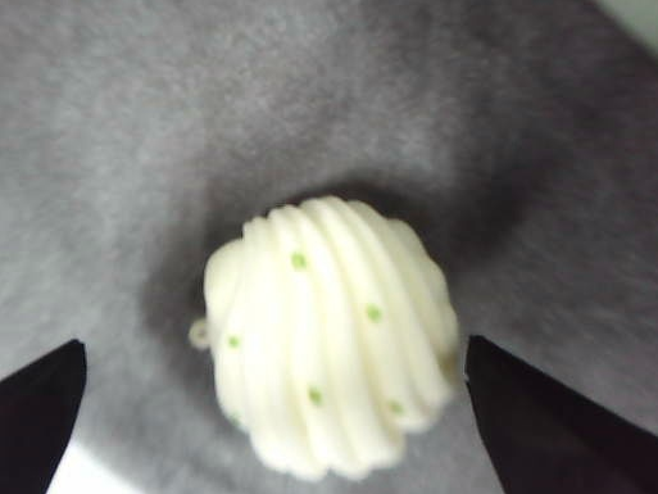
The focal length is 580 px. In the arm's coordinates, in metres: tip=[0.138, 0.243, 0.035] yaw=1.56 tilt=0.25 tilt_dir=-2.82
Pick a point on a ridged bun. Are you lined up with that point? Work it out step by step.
Ridged bun: at (330, 330)
Going straight down, the gripper lands at: (280, 357)
Offset right in the picture ≈ 0.010 m
Offset up in the picture ≈ 0.012 m
Picture right, in the arm's axes = (cos(yaw), sin(yaw)) = (cos(1.56), sin(1.56)) = (0.011, 1.000)
Picture up, in the arm's axes = (-sin(yaw), cos(yaw)) = (-1.000, 0.011)
Move = offset right × picture right + offset up × picture up = 0.010 × (0.011, 1.000) + 0.012 × (-1.000, 0.011) = (-0.012, 0.010) m
Goal = tip + move = (0.138, 0.243) + (-0.012, 0.010) = (0.126, 0.253) m
Length of the move = √((-0.012)² + 0.010²) = 0.016 m
Lined up (within 0.02 m)? 0.016 < 0.02, so yes
